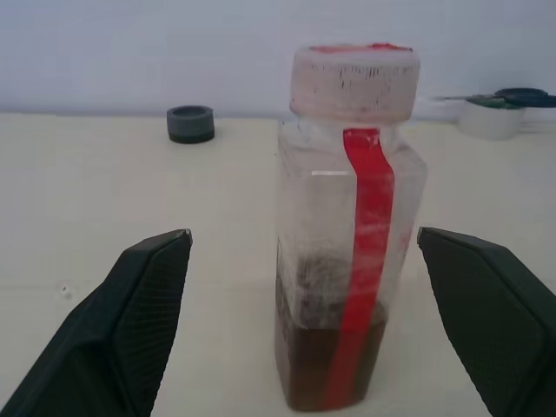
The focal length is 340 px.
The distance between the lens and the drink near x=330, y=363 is 0.146 metres.
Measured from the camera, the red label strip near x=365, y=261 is 0.118 metres away.
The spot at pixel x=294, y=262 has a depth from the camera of 0.124 metres.
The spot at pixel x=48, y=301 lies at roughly 0.225 metres from the camera.
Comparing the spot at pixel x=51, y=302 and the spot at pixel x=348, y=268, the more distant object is the spot at pixel x=51, y=302.
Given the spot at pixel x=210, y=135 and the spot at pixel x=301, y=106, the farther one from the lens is the spot at pixel x=210, y=135.
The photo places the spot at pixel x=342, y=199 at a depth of 0.105 metres.
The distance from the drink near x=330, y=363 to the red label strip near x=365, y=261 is 0.056 metres.
